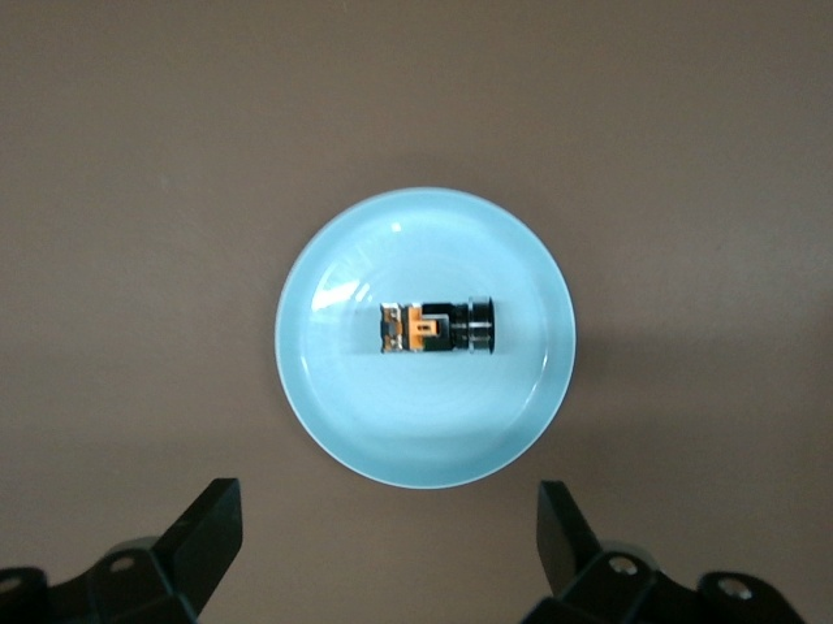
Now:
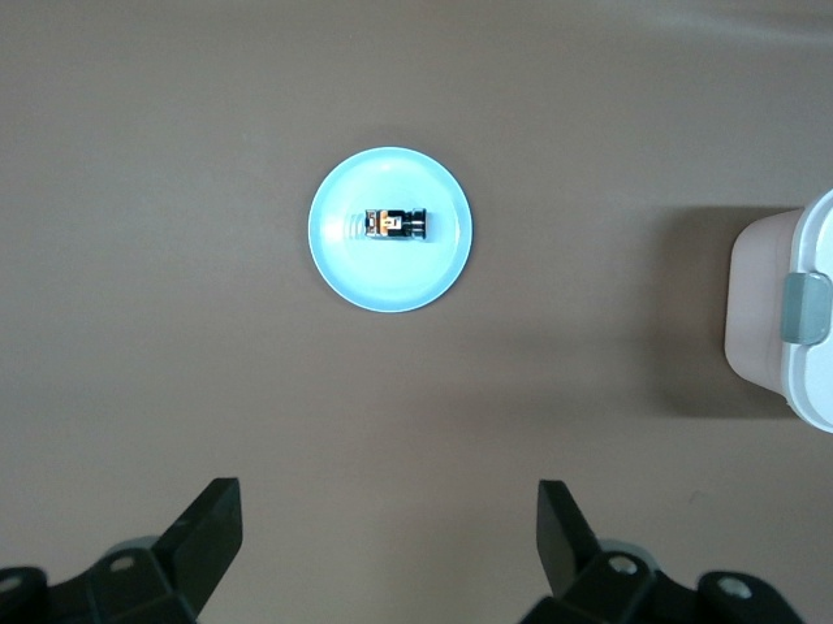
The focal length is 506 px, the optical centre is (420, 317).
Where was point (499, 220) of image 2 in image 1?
[617, 312]
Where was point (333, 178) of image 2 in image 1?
[322, 247]
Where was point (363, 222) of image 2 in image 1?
[378, 327]
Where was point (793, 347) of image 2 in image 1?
out of view
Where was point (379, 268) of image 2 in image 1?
[407, 405]
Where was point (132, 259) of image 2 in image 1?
out of view
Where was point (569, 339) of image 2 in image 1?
[753, 522]
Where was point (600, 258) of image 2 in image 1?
[800, 372]
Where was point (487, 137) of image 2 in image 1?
[591, 168]
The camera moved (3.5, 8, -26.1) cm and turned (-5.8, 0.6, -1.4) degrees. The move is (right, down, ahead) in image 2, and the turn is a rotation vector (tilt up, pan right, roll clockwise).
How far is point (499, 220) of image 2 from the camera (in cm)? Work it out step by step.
In image 1: (617, 312)
Lens distortion: small
Without the rotation = (617, 312) rotated by (5.8, -0.6, 1.4) degrees = (613, 265)
Shift in x = 613 - 499 = 114 px
Pixels from centre = 613 - 420 = 193 px
Depth = (focal length · move right - pixels from centre · move ahead) / shift = (506 · 3.5 - 193 · (-26.1)) / 114 = (1771 - (-5037.3)) / 114 = 6808.3 / 114 = 59.7 cm
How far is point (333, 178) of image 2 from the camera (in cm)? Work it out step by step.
In image 1: (322, 247)
Lens distortion: small
Without the rotation = (322, 247) rotated by (5.8, -0.6, 1.4) degrees = (317, 191)
Shift in x = 317 - 333 = -16 px
Pixels from centre = 317 - 420 = -103 px
Depth = (focal length · move right - pixels from centre · move ahead) / shift = (506 · 3.5 - (-103) · (-26.1)) / (-16) = (1771 - 2688.3) / (-16) = -917.3 / (-16) = 57.3 cm
